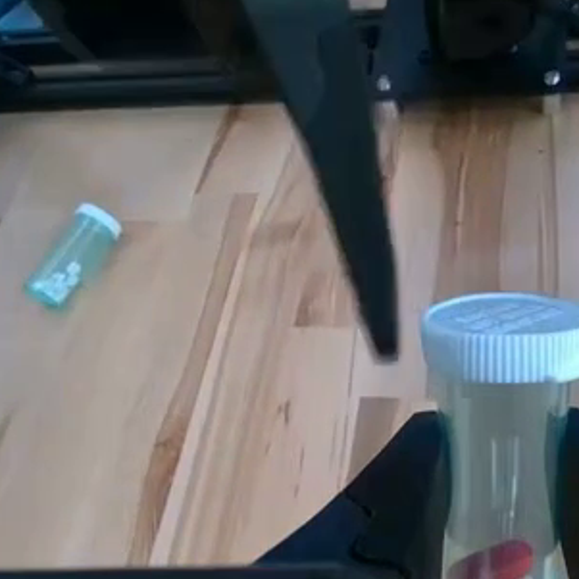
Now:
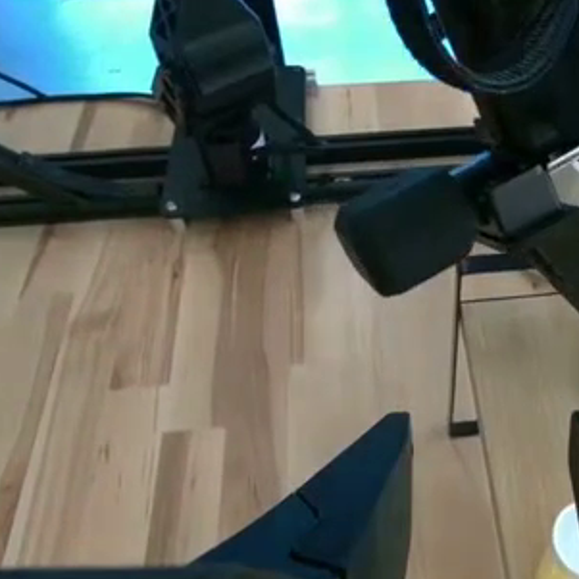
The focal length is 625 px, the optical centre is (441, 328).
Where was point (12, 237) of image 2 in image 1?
[192, 118]
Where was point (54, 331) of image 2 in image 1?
[232, 241]
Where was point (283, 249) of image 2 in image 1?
[528, 151]
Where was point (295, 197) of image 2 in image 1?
[552, 79]
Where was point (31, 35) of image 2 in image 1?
out of view
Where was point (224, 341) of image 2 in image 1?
[445, 274]
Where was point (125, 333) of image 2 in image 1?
[318, 251]
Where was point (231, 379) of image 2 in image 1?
hidden
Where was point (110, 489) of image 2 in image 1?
[289, 465]
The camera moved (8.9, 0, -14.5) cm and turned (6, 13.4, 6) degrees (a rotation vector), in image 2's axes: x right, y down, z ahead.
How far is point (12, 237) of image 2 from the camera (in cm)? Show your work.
In image 1: (192, 118)
Lens distortion: too large to triangulate
Depth by eye ~ 53.9 cm
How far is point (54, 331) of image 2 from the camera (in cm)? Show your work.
In image 1: (232, 241)
Lens distortion: small
With the camera's turn undone = (232, 241) rotated by (-6, -13.4, -6) degrees = (49, 334)
Parallax in x = 49 - 54 = -5 px, too small to triangulate
Depth by eye ~ 48.5 cm
